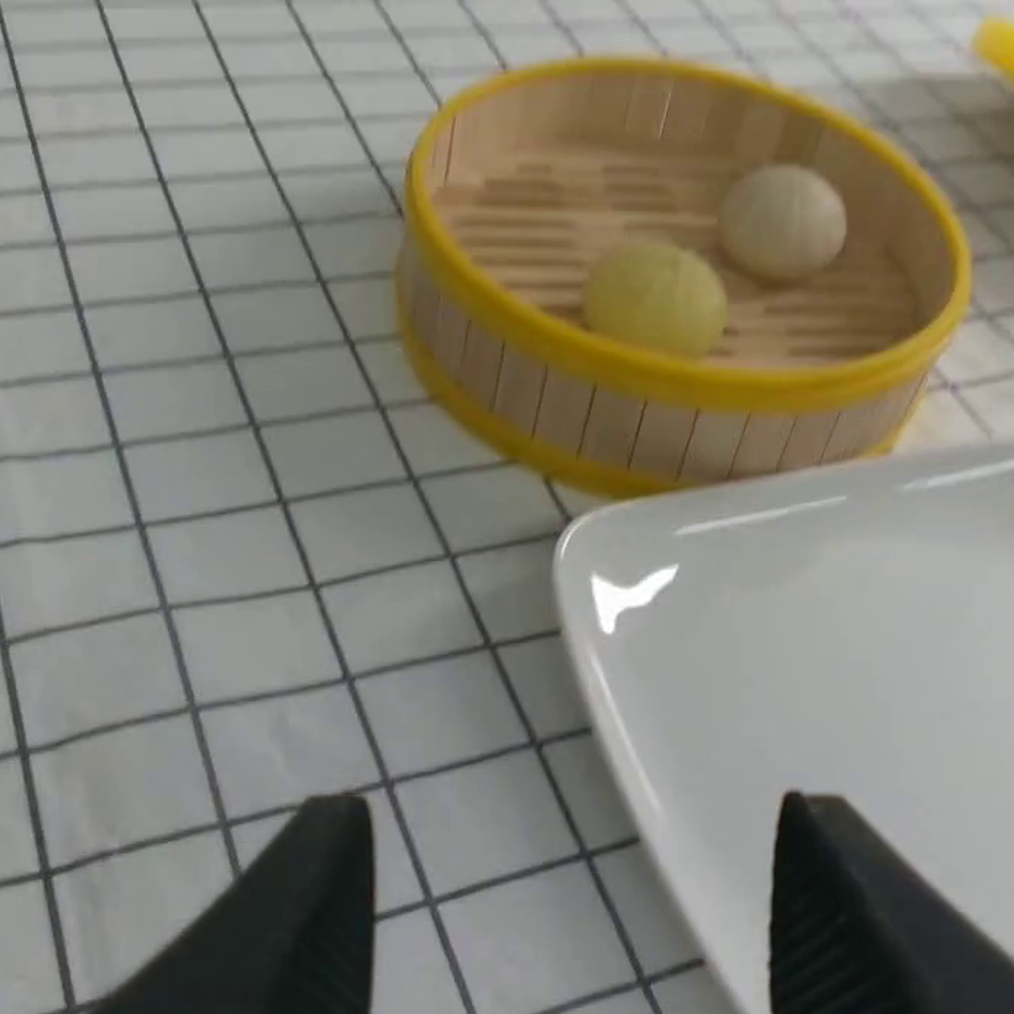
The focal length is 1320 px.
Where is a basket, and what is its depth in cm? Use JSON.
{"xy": [672, 383], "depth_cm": 44.8}
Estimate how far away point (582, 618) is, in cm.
43.3
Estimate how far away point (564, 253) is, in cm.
56.7
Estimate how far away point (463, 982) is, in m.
0.362
